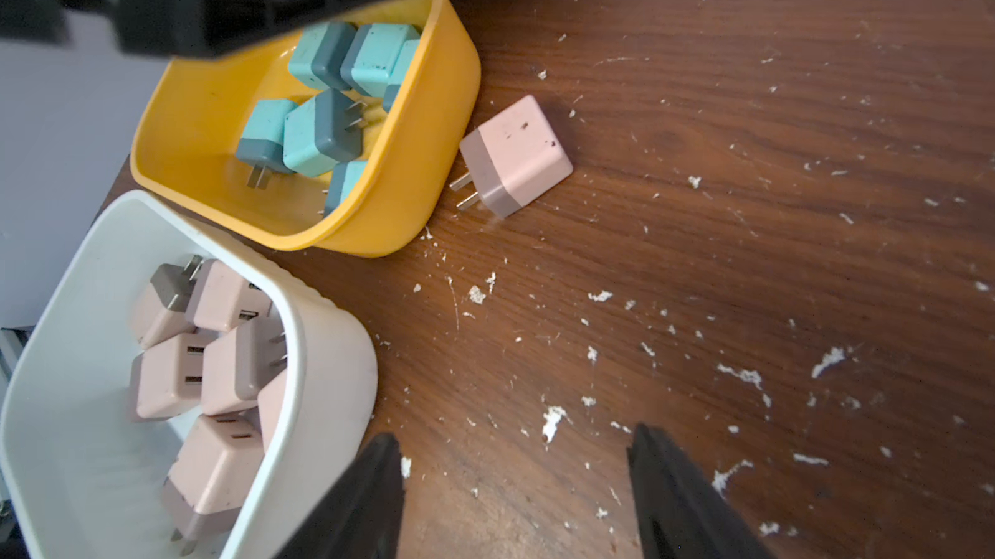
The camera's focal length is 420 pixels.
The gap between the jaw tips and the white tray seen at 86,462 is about 12.7 inches.
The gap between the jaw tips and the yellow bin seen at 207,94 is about 14.5 inches.
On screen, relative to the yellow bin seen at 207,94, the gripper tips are lower.
